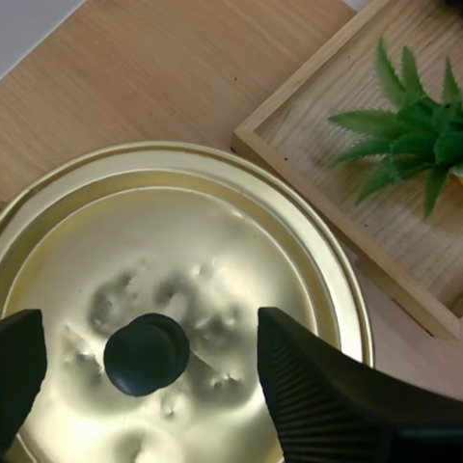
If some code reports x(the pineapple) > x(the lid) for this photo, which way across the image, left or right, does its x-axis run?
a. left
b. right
b
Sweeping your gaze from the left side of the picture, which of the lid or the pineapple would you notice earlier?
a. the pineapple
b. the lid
b
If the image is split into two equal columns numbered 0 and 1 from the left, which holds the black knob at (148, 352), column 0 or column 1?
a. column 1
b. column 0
b
